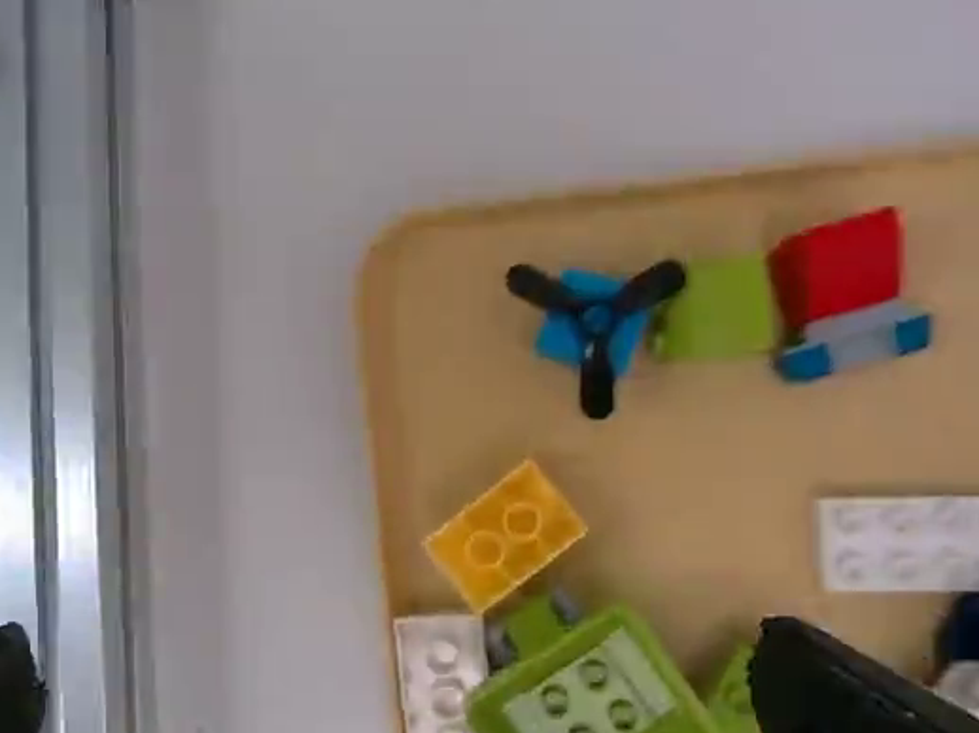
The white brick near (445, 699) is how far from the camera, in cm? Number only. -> 27.0
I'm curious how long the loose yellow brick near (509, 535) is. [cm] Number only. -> 5.1
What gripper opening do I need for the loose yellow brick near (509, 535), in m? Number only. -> 0.034
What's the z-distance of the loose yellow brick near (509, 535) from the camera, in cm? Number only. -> 26.6
